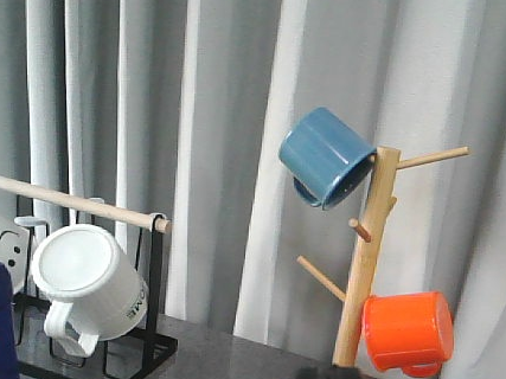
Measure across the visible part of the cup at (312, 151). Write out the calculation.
Physical size ≈ 7.9 cm
Opposite edges: (289, 132), (354, 186)
Size in pixels = sqrt((354 - 289)^2 + (186 - 132)^2) = 85 px
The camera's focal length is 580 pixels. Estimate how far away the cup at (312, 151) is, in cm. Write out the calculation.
Distance = focal length * physical size / size in pixels = 580 * 7.9 / 85 = 53.9 cm
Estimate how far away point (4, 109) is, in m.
0.770
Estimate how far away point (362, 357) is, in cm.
72.8
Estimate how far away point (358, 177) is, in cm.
54.8
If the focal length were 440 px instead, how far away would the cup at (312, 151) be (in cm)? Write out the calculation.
Distance = focal length * physical size / size in pixels = 440 * 7.9 / 85 = 40.9 cm
